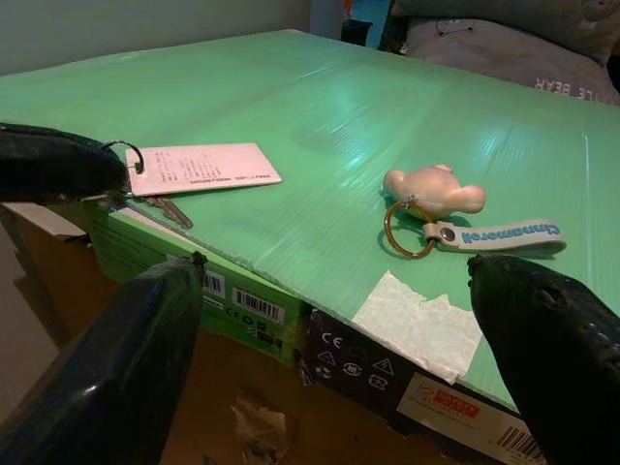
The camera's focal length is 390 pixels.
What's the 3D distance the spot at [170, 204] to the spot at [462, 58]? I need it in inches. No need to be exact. approx. 29 in
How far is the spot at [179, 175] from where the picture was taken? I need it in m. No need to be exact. approx. 0.23 m
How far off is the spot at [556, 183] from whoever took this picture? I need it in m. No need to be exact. approx. 0.29 m
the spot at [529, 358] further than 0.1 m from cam no
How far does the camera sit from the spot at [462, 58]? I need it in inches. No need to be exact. approx. 30 in
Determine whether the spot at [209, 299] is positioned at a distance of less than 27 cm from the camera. yes
